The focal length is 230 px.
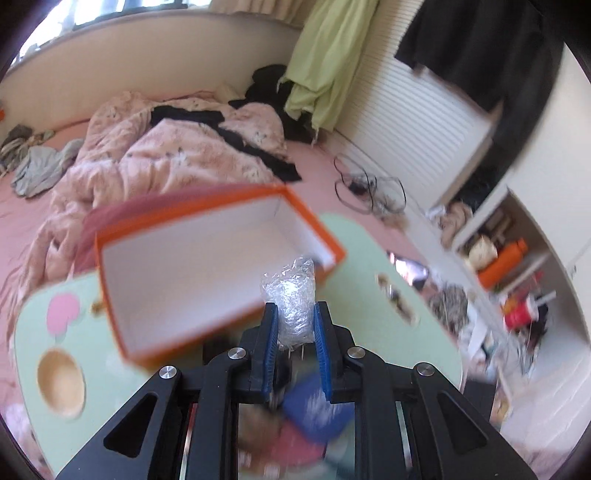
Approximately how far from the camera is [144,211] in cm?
27.0

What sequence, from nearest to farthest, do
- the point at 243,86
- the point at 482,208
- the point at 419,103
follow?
the point at 482,208
the point at 419,103
the point at 243,86

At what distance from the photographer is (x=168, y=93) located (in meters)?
0.86

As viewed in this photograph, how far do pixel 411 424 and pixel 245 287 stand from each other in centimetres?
22.6

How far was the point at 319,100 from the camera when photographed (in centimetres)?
81.2

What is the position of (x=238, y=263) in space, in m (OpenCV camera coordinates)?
(-0.069, 0.016, 0.268)

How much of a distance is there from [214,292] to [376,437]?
227 mm

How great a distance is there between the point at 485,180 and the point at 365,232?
602mm

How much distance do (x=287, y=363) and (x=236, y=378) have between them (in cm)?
14.6

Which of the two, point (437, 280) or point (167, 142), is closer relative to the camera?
point (167, 142)

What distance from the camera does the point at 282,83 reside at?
2.816ft

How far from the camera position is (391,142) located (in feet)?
2.49

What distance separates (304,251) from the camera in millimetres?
300

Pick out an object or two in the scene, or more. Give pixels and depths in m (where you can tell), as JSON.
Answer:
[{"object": "orange box", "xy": [207, 266], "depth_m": 0.253}, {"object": "crinkled clear wrapper", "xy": [291, 295]}]

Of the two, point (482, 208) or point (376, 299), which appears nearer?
point (376, 299)

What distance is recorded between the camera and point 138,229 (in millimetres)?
193

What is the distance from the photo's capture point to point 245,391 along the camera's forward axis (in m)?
0.06

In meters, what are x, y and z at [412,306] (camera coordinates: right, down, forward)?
(0.185, 0.089, 0.321)
